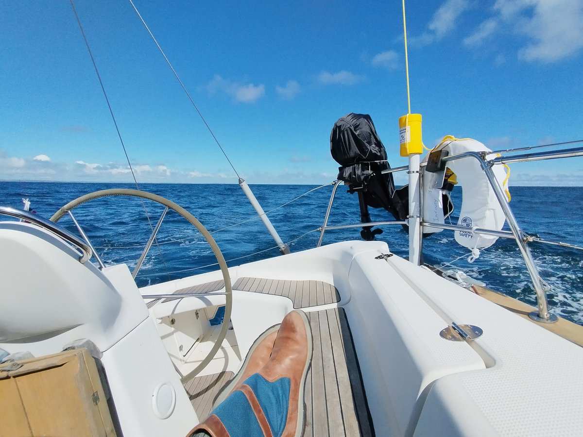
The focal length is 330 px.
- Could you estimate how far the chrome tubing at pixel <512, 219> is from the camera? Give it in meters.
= 1.151
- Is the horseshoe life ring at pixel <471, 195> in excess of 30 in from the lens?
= yes
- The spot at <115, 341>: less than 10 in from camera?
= no
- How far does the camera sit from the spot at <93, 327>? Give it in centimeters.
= 76.3
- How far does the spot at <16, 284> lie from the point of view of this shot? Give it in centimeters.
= 69.5
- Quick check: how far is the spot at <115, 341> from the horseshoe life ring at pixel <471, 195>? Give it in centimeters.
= 155.4
